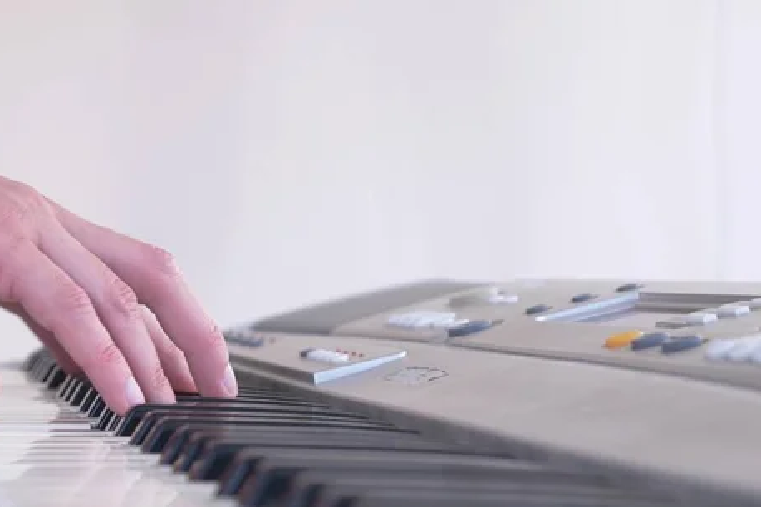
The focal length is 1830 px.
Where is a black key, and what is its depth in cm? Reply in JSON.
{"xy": [432, 481], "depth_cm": 35.8}
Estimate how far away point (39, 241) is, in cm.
52.3
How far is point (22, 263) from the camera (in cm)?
51.3
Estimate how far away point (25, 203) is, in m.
0.526
